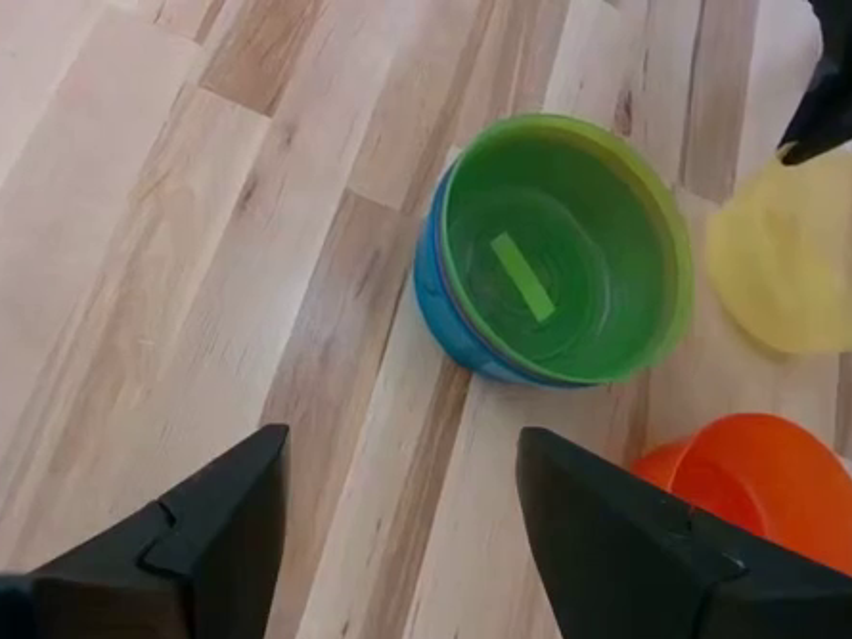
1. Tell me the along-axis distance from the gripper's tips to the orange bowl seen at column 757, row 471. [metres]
0.179 metres from the fingertips.
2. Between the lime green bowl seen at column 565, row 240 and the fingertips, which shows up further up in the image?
The lime green bowl seen at column 565, row 240 is further up in the image.
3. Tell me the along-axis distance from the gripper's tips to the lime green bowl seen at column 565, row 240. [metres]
0.212 metres from the fingertips.
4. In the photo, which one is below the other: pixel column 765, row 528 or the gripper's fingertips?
Pixel column 765, row 528 appears below the gripper's fingertips in the photo.
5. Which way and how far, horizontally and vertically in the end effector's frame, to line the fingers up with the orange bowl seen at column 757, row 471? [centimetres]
It's 19.3 centimetres right and 11.1 centimetres down in the gripper's frame.
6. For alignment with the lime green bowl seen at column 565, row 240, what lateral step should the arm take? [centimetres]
From here, 9.2 centimetres right.
